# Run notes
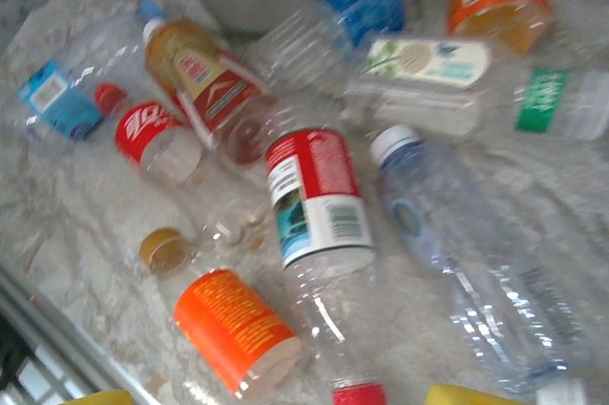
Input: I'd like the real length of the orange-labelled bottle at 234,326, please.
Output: 15.4 cm
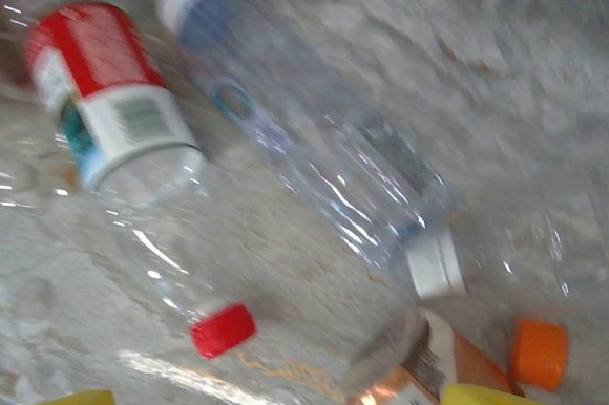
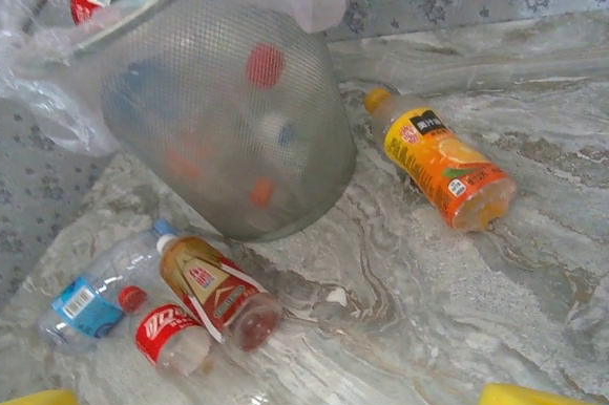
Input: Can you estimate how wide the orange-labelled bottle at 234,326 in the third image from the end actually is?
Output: 5.4 cm
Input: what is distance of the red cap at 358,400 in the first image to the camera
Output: 24.0 cm
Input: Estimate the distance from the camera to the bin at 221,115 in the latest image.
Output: 32.7 cm
